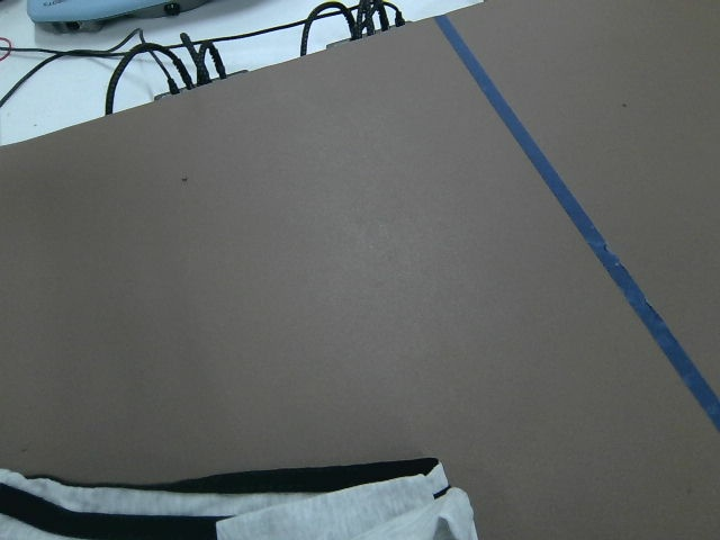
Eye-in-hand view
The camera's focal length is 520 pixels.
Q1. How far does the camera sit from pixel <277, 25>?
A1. 566 mm

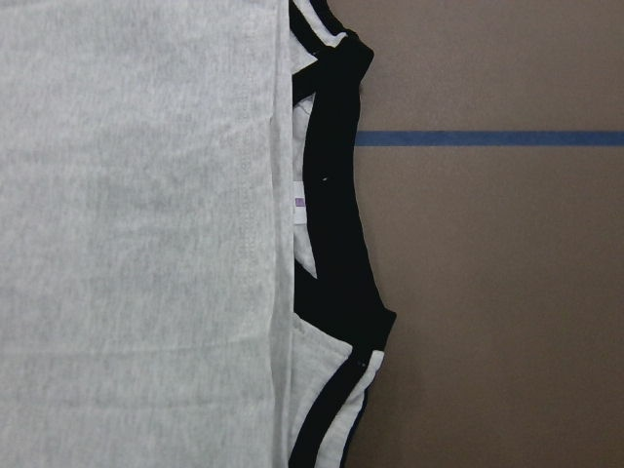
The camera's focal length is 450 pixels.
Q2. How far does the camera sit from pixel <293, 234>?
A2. 246 mm

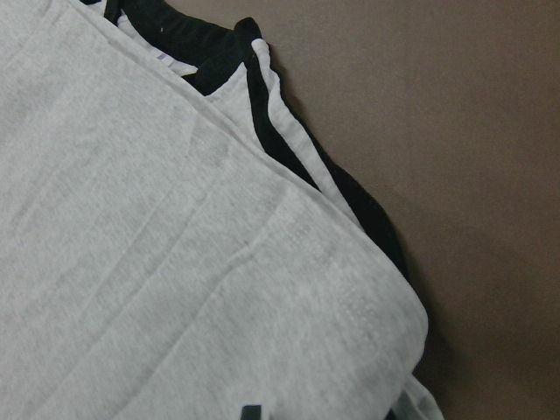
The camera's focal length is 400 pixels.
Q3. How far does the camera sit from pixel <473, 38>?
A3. 173 mm

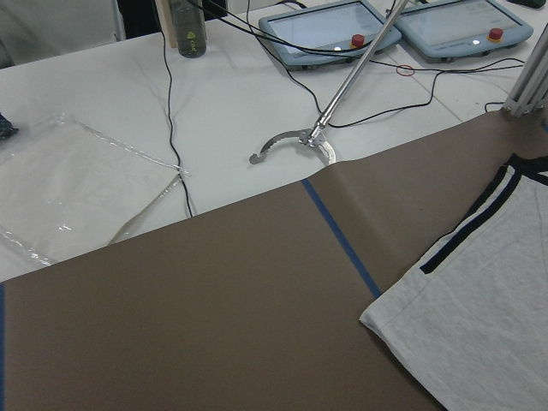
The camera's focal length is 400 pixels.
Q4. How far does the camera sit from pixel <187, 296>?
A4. 464 mm

